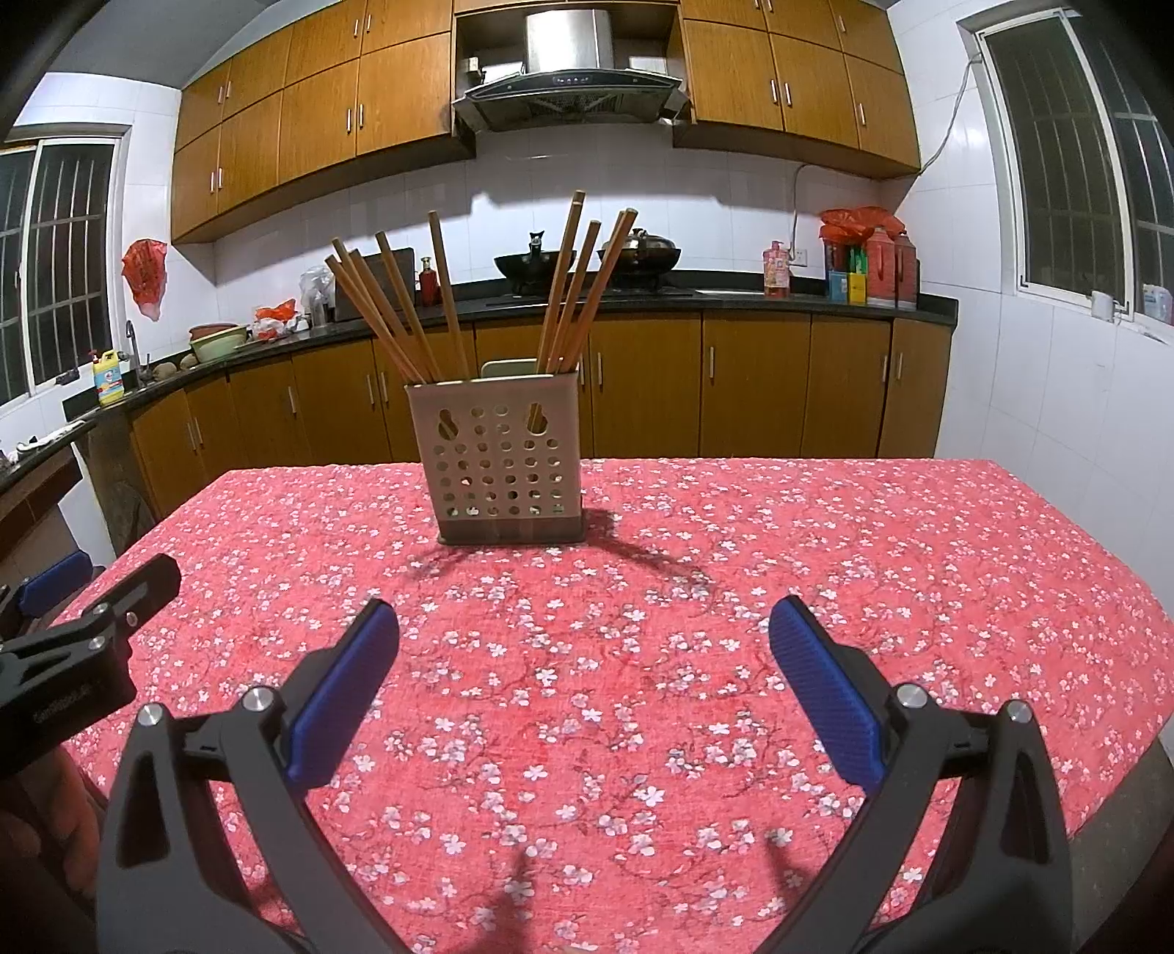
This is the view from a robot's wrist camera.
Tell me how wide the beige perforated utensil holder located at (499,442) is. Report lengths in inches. 5 inches
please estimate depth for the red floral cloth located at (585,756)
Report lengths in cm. 20 centimetres
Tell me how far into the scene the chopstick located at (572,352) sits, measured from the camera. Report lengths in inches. 12 inches
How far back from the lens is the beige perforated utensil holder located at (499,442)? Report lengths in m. 0.34 metres
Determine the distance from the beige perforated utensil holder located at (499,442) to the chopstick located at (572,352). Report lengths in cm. 9 centimetres
